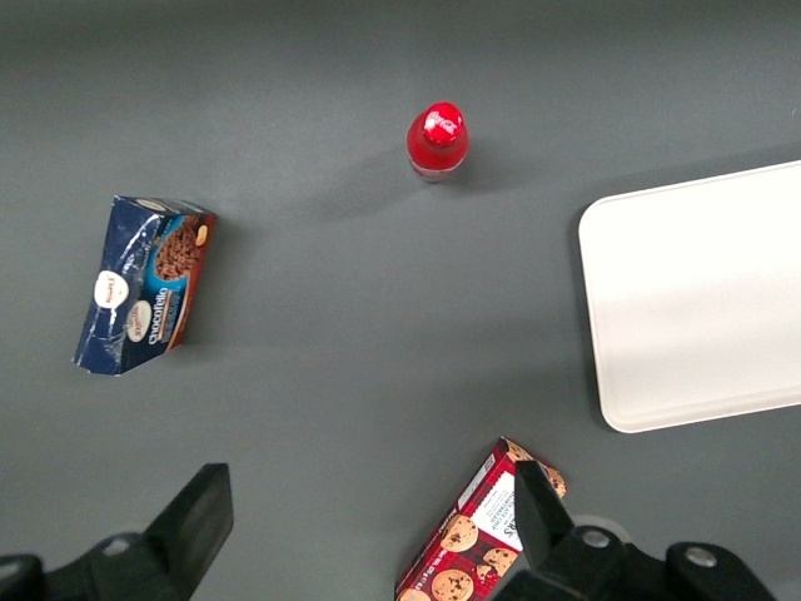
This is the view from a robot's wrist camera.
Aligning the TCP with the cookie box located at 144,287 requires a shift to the left.
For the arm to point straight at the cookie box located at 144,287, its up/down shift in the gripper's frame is 3.1 centimetres up.
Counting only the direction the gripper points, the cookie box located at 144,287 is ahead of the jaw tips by 23.1 centimetres.
